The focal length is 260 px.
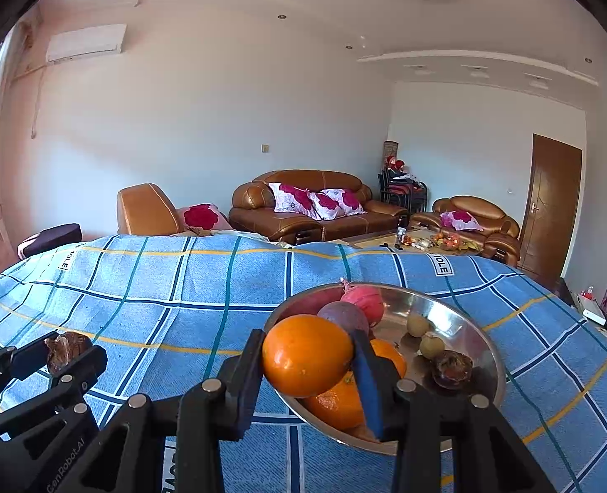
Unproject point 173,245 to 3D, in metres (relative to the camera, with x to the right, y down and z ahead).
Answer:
(-0.196, -0.005, 0.351)

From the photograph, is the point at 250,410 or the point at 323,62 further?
the point at 323,62

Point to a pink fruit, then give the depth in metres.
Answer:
(364,298), 0.264 metres

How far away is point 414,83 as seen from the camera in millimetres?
3601

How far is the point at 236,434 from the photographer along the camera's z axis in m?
0.060

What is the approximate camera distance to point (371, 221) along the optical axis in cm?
281.6

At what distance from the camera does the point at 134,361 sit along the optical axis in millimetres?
197

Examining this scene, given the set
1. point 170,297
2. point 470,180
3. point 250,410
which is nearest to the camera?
point 250,410

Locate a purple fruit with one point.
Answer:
(343, 317)

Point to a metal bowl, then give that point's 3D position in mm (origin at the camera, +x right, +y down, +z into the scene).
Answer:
(476, 338), at (188, 95, 217)

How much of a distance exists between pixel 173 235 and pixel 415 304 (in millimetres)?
1110

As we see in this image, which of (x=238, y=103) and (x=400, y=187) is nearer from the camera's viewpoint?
(x=238, y=103)

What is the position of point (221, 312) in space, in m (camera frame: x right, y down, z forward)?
(-0.102, 0.081, 0.298)

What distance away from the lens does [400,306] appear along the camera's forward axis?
303 millimetres

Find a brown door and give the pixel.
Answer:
(553, 205)

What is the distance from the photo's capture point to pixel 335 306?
23.6cm

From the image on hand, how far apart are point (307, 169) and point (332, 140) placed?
0.743 meters

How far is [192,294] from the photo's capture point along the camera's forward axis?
0.309m

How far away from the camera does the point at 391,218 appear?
311.2 centimetres

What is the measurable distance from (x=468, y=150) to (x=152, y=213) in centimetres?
418.4

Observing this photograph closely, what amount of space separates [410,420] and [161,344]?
258 mm
